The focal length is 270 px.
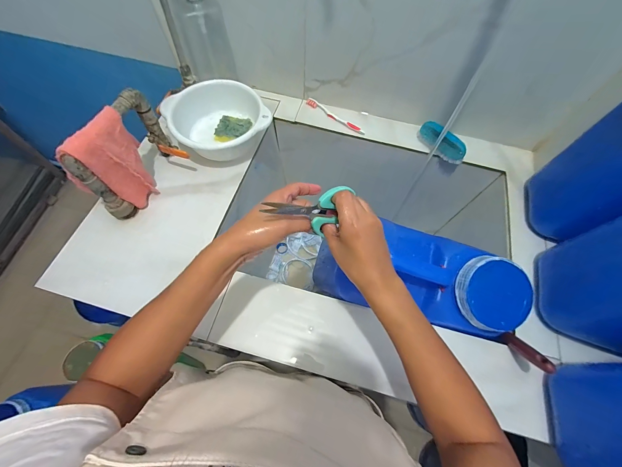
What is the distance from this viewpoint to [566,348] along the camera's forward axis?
472 mm

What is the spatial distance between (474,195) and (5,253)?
2.102m

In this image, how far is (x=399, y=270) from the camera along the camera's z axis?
50.2 cm

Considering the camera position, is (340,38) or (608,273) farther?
(340,38)

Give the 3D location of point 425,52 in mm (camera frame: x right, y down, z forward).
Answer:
(235, -372, 555)

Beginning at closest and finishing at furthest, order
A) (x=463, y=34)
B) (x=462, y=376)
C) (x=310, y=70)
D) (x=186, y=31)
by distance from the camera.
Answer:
(x=462, y=376) → (x=463, y=34) → (x=186, y=31) → (x=310, y=70)

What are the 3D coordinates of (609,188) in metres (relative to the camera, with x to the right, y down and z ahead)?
(0.462, -0.070, 0.418)

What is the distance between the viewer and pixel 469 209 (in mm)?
768

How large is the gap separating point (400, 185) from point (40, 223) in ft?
6.030

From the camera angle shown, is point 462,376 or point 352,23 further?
point 352,23

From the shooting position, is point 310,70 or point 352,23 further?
point 310,70

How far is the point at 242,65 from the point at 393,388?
2.544ft

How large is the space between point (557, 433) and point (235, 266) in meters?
0.539

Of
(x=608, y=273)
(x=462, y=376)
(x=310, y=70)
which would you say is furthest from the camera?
(x=310, y=70)

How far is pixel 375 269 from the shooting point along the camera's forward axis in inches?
12.05

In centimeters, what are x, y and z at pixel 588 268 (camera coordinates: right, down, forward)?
(43.1, 5.5, 42.0)

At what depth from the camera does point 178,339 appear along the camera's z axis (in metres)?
0.313

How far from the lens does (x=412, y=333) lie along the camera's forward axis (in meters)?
0.304

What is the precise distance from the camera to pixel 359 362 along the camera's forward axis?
0.463 meters

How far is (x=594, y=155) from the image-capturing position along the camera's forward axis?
44.6 cm

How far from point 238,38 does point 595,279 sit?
816 millimetres

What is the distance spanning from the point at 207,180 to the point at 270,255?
41.1 centimetres

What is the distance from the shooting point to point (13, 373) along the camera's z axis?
125.1 cm
